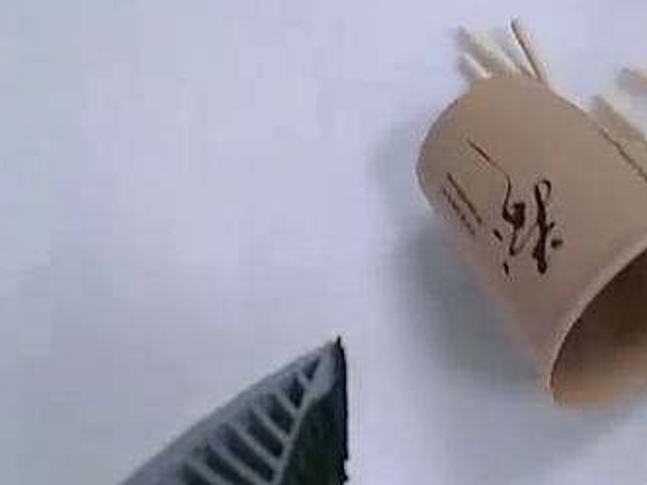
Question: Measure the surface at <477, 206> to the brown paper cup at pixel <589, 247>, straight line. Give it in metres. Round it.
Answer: About 0.04 metres

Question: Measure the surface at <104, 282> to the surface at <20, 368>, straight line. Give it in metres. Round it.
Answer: About 0.05 metres

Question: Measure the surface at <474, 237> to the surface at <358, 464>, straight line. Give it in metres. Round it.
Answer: About 0.10 metres

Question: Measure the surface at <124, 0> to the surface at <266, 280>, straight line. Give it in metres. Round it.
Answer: About 0.14 metres

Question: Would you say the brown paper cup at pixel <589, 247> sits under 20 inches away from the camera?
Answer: Yep

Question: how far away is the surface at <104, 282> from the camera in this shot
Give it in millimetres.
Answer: About 350 millimetres

